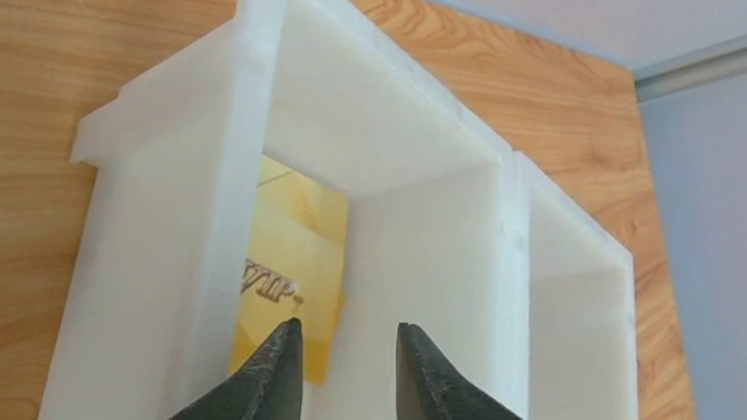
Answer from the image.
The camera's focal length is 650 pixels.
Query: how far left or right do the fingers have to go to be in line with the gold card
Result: Relative to the jaws, the side-to-side position of the gold card is 2.0 cm to the left.
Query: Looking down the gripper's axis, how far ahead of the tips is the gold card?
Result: The forward offset of the gold card from the gripper's fingertips along the tool axis is 5.7 cm.
